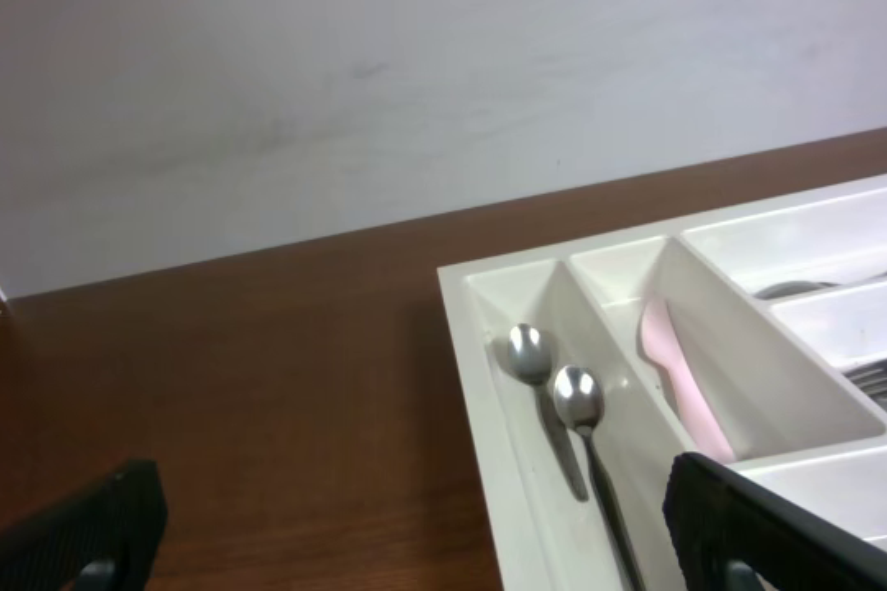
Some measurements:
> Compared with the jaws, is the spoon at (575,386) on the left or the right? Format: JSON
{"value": "right"}
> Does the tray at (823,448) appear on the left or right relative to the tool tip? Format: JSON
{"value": "right"}
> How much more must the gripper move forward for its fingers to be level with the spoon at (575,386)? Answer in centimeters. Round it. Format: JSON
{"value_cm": 19}
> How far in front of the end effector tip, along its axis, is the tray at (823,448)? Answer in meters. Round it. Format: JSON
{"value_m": 0.10}
